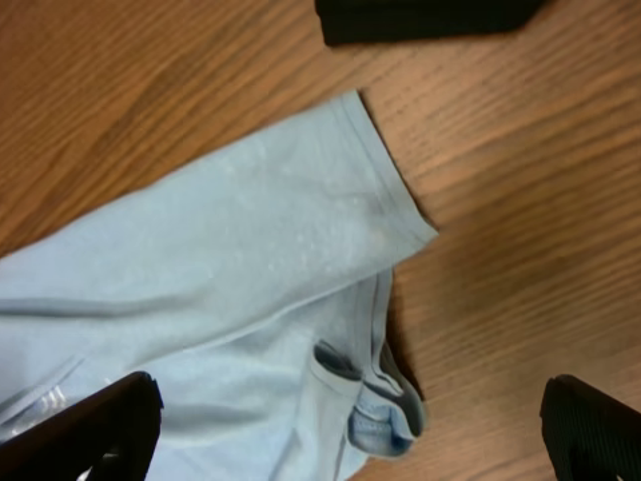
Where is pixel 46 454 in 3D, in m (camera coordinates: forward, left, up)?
(0.064, 0.039, -0.031)

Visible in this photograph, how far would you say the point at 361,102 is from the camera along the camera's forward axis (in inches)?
8.72

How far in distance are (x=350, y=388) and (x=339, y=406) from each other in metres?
0.015

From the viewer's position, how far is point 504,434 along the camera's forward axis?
23.0 cm

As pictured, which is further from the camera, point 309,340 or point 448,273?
point 309,340

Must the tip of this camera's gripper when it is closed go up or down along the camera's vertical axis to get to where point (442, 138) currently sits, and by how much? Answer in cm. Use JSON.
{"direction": "up", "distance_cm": 8.6}

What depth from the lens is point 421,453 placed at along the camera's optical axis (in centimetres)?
24.7

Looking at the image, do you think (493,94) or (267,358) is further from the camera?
(267,358)

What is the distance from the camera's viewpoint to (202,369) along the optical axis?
0.282 m

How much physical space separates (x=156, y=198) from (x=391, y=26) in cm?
16.7

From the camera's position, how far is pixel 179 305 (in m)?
0.279

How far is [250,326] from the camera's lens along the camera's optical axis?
266mm

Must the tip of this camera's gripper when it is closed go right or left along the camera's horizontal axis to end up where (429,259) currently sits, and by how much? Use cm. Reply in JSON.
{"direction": "right", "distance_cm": 5.1}

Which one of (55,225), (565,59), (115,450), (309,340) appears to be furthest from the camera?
(55,225)

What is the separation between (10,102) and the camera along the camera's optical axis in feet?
0.951

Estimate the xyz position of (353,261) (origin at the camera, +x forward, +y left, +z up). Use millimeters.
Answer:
(238, -19, -11)

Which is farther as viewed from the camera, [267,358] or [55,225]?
[55,225]

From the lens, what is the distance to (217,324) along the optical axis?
0.273 metres

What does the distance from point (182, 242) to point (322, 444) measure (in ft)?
0.489

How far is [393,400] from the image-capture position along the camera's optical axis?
0.228 m

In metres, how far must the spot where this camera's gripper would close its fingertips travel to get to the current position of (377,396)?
0.148

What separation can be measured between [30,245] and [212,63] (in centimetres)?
18.3

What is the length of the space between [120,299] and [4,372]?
127 mm

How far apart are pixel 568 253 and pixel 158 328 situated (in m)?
0.245

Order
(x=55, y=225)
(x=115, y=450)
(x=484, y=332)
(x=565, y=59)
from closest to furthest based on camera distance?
(x=115, y=450) → (x=565, y=59) → (x=484, y=332) → (x=55, y=225)

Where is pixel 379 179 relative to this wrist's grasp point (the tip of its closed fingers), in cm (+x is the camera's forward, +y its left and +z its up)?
(13.1, -2.5, 6.6)

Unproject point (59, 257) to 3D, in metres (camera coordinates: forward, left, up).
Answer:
(0.300, 0.173, -0.011)
